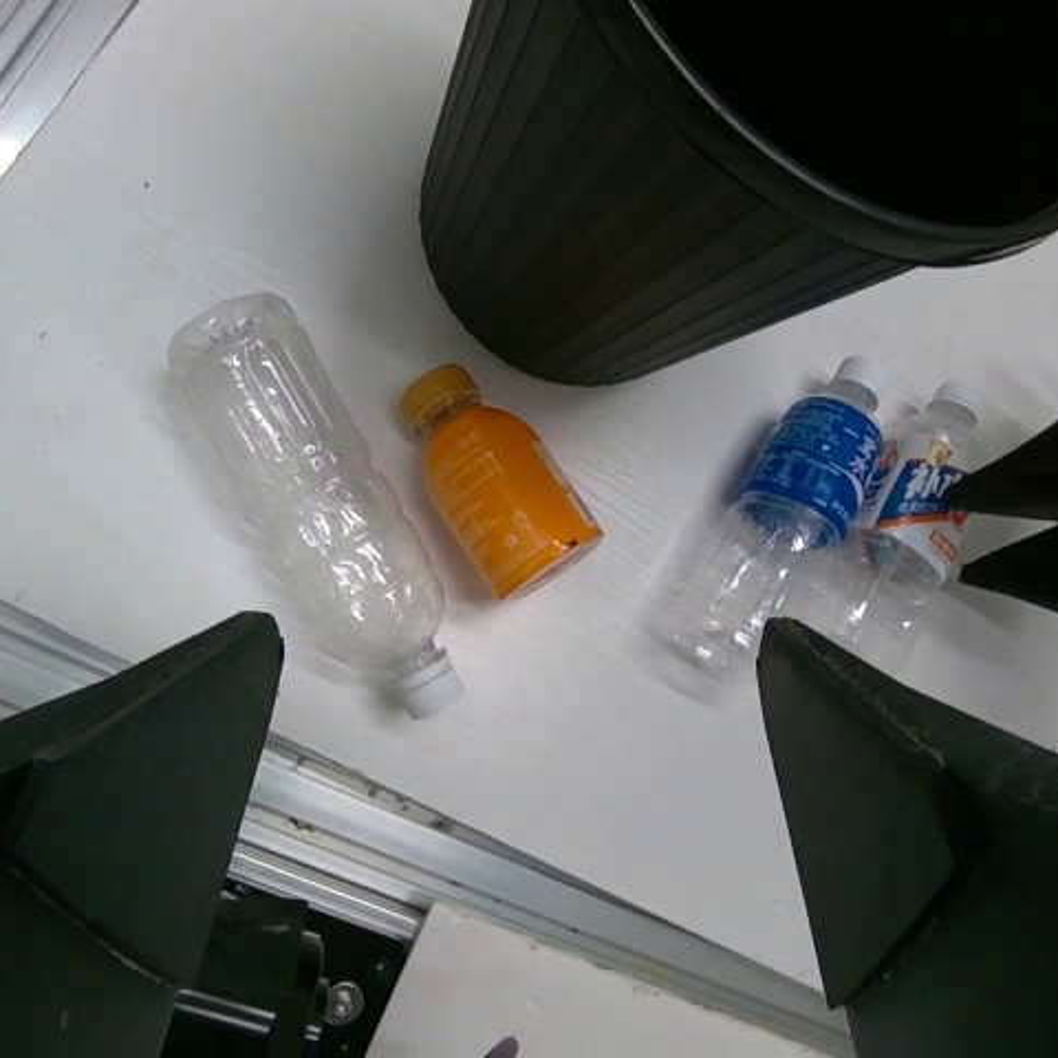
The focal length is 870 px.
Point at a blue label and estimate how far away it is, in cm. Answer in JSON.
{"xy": [823, 446], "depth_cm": 49.0}
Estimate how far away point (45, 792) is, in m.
0.08
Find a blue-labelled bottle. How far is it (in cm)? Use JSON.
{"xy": [794, 508], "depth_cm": 48.4}
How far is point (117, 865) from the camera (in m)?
0.10
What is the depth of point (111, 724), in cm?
9.6
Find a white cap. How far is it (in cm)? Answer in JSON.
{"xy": [426, 688], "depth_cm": 40.9}
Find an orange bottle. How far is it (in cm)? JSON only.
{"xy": [514, 512], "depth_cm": 40.8}
